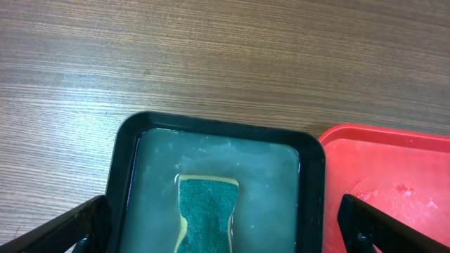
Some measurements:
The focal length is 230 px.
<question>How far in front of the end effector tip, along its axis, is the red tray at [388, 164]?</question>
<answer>14.0 centimetres along the approach axis.</answer>
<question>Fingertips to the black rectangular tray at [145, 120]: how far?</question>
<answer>Distance is 14.7 centimetres.</answer>
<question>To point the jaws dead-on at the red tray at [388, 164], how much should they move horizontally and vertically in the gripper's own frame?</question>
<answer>The in-plane displacement from the gripper axis to the red tray at [388, 164] amounts to 18.4 centimetres to the right and 7.7 centimetres down.</answer>
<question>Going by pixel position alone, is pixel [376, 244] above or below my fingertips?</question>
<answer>Pixel [376, 244] appears below the fingertips in the image.</answer>
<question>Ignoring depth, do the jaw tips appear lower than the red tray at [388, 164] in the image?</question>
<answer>Yes.</answer>
